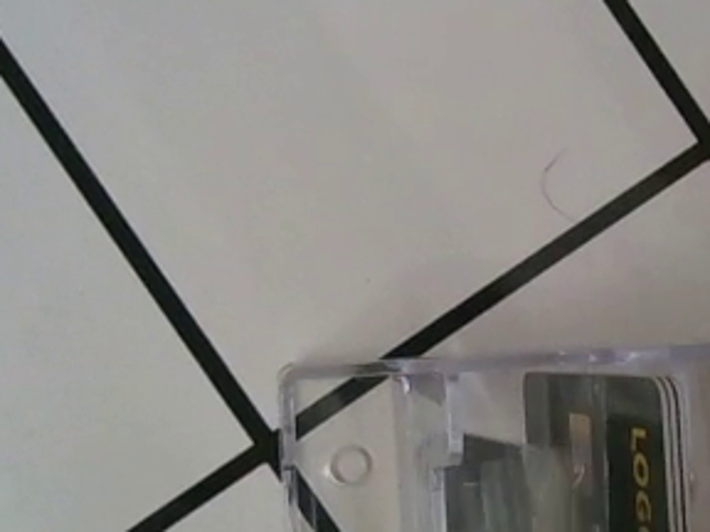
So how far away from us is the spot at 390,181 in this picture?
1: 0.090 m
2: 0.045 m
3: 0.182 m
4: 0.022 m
3: 0.182 m
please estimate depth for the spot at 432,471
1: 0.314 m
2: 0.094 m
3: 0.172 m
3: 0.172 m
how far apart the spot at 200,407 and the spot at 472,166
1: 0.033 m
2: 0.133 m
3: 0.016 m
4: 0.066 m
4: 0.066 m
